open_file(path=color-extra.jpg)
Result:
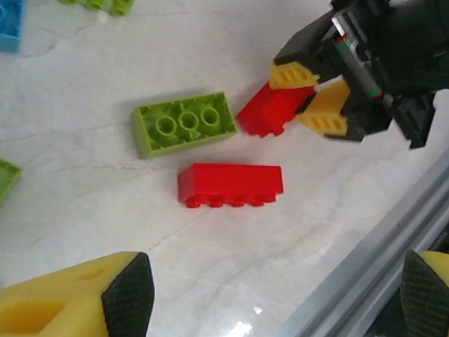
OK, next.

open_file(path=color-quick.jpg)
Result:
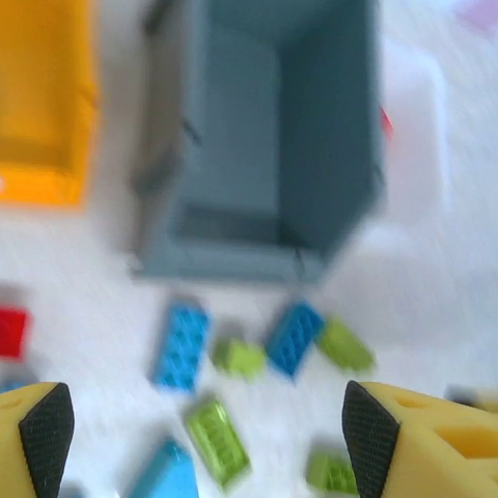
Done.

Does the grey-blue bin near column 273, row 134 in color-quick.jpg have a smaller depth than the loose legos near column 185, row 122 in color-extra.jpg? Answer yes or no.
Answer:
no
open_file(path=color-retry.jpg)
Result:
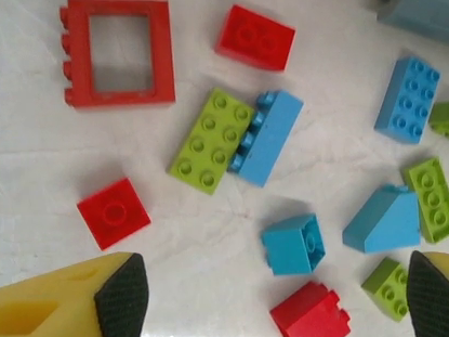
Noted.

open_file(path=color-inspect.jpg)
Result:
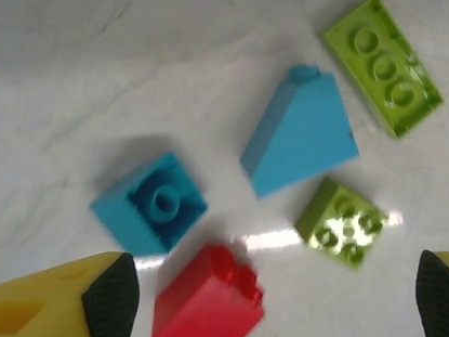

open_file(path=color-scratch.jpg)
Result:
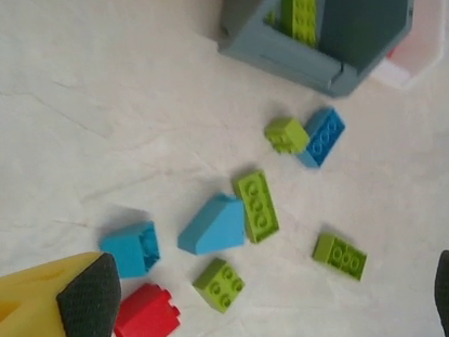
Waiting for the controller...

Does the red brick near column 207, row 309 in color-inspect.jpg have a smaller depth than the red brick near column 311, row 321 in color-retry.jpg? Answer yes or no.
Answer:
yes
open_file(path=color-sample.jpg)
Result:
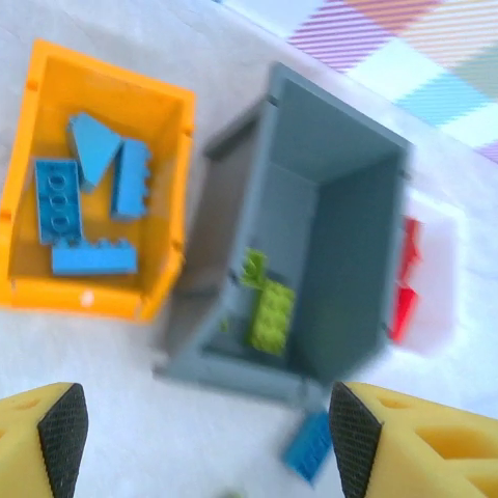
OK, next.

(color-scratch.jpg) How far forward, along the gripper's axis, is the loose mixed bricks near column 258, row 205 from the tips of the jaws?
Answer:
approx. 26.0cm
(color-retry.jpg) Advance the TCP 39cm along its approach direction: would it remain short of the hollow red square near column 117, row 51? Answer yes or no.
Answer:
no
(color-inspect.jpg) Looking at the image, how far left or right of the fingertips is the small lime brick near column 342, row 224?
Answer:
right: 3.1cm
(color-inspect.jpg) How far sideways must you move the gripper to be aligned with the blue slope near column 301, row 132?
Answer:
right: 1.1cm
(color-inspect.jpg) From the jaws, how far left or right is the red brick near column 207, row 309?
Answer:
left: 2.9cm
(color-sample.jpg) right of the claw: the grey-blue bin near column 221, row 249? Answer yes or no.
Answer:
yes
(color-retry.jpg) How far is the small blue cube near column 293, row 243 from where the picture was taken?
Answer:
approx. 28.1cm
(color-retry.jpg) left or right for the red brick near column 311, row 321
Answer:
right
